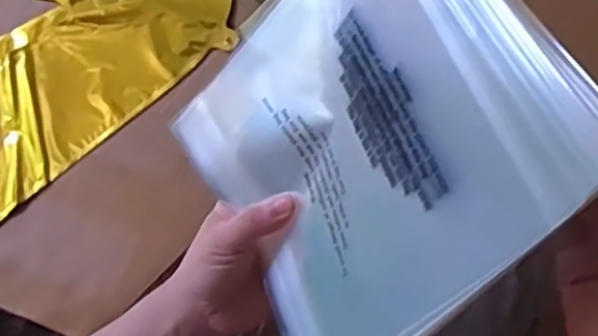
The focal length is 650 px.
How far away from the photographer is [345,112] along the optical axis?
348mm

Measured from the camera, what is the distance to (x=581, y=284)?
29.8cm

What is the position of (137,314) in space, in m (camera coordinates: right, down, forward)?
(-0.100, 0.092, 0.427)

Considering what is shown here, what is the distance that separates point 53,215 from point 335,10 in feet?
0.892

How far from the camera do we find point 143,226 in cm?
48.4

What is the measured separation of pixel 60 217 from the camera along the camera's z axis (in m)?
0.495

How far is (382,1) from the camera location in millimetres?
323

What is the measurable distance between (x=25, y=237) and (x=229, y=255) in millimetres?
189

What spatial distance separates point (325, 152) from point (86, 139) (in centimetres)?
22.4

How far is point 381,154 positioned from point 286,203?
3.02 inches

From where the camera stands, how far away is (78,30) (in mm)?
532

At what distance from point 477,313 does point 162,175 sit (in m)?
0.243

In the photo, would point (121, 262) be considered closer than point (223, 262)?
No

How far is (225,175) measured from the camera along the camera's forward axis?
41.1 centimetres

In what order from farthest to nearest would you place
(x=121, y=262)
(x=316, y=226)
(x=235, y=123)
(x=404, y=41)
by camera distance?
(x=121, y=262) → (x=235, y=123) → (x=316, y=226) → (x=404, y=41)

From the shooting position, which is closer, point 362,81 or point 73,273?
point 362,81

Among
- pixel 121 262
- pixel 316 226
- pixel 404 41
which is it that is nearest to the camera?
pixel 404 41

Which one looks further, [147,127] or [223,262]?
[147,127]

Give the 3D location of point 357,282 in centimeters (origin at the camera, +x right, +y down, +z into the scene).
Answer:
(3.0, 5.7, 32.8)

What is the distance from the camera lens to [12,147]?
1.668ft

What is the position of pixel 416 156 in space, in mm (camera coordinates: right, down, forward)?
(55, -5, 299)

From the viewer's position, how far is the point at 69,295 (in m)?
0.475

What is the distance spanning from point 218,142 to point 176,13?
0.154m
